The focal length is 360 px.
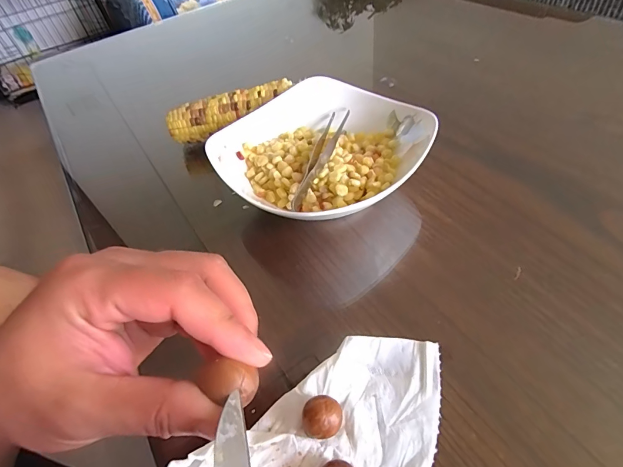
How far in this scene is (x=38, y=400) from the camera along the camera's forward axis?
0.467ft

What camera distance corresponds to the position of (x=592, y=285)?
0.268 m

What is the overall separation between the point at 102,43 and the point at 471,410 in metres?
0.876

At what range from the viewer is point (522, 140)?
38.7 cm

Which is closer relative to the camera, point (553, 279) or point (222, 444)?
point (222, 444)

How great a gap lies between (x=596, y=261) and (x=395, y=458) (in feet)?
0.712

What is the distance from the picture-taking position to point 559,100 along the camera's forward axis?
0.422m

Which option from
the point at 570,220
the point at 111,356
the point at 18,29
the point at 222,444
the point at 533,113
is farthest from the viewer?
the point at 18,29

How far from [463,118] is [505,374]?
291 mm

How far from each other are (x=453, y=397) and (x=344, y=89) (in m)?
0.304

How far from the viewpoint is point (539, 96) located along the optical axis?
1.413 feet

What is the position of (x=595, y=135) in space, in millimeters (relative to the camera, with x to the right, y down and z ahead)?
(298, -103, 380)

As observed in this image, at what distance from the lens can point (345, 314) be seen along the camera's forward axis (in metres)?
0.278

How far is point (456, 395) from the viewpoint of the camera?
9.10 inches

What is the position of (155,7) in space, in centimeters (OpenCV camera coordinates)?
(-49.0, -71.0, 114.2)

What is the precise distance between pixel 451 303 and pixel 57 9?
7.317 ft

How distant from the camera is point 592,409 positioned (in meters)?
0.219

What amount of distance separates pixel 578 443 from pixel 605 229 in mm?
179

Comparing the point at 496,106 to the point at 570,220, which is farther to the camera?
the point at 496,106

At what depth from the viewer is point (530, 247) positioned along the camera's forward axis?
0.294 m

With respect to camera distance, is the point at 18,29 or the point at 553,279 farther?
the point at 18,29

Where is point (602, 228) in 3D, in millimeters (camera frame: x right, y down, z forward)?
(242, -4, 301)

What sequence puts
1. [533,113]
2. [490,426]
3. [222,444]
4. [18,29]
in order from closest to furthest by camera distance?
[222,444] < [490,426] < [533,113] < [18,29]
